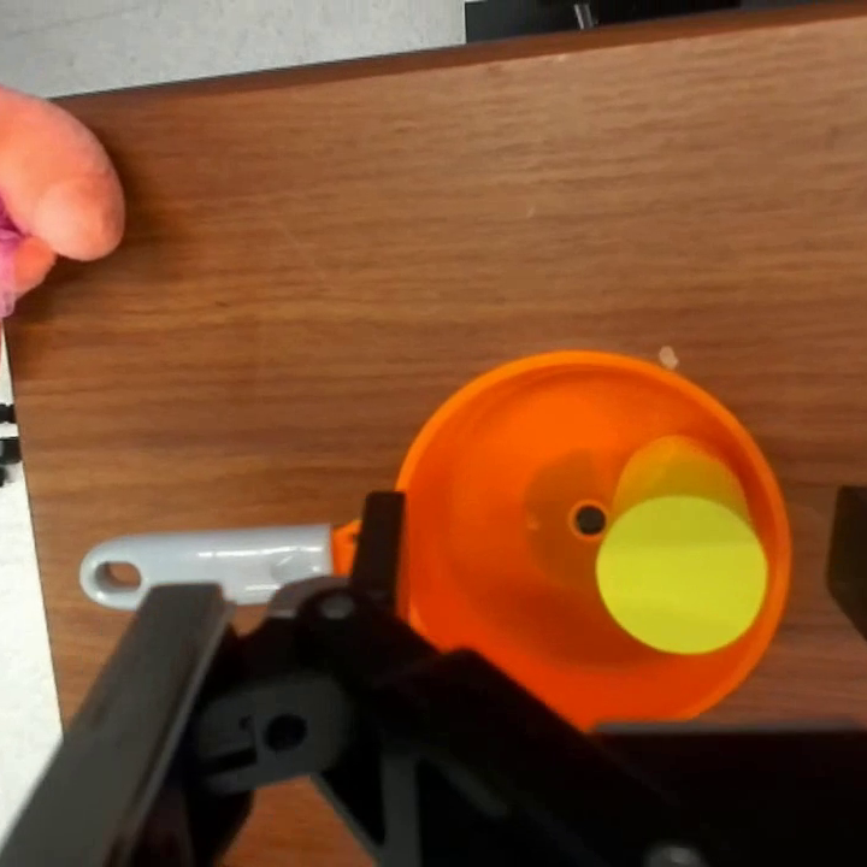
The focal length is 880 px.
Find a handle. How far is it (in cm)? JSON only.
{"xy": [239, 564], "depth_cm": 22.3}
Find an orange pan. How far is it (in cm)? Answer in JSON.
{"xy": [493, 519], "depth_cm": 22.6}
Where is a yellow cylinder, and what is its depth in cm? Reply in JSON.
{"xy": [682, 574], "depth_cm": 16.1}
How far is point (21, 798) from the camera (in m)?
1.296
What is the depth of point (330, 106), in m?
0.229
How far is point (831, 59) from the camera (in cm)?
20.0
